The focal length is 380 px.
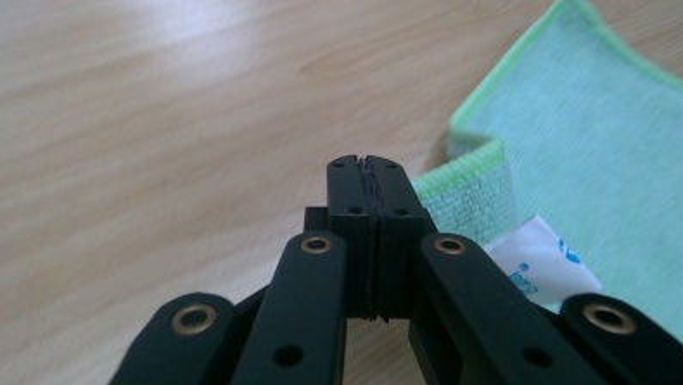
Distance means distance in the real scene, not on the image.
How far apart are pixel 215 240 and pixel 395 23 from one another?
0.160 m

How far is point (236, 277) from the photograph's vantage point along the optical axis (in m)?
0.134

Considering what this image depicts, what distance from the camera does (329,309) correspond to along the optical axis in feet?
0.199

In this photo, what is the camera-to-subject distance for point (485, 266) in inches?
2.83

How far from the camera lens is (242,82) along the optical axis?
0.592ft

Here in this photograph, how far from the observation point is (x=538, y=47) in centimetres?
22.2

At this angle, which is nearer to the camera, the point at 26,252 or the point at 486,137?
the point at 26,252

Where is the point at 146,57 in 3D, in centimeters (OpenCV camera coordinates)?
(-9.5, -6.6, 18.1)

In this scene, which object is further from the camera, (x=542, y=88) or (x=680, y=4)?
(x=680, y=4)

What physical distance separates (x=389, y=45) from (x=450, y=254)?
160mm

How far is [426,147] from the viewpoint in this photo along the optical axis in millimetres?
174

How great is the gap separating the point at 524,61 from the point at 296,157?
14.7cm

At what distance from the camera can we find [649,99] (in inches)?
8.28

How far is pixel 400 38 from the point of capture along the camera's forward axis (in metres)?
0.210

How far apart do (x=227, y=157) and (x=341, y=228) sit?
88mm

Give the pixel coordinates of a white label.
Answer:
(535, 268)

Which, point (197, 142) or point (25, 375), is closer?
point (25, 375)

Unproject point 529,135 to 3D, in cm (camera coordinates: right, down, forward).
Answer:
(9.3, -2.8, 18.5)
